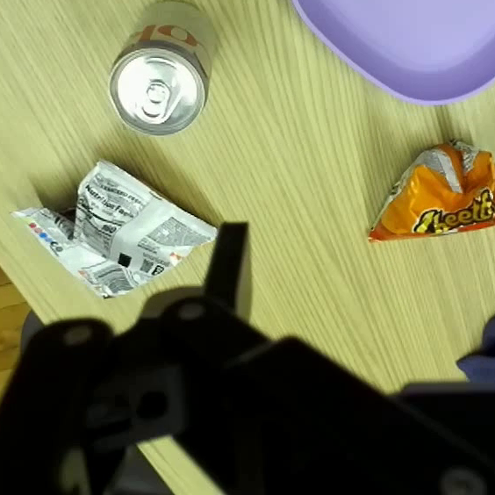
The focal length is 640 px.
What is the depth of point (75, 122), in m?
0.48
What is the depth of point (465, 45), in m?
0.47
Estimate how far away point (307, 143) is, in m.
0.50
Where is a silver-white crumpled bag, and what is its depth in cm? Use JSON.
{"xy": [122, 232], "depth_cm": 50.0}
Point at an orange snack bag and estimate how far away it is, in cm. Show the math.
Position in the image: (446, 191)
Opposite edges: (430, 148), (442, 235)
Size in the image = sqrt((442 - 430)^2 + (235 - 148)^2) = 88 px
Real size: about 6.5 cm
Depth = focal length * real size / size in the image = 640 * 6.5 / 88 = 47.3 cm
